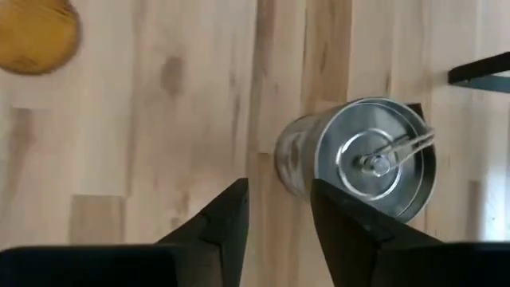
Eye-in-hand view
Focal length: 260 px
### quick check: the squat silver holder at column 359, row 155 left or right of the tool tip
Right.

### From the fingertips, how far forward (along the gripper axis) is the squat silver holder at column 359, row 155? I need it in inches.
1.3 in.

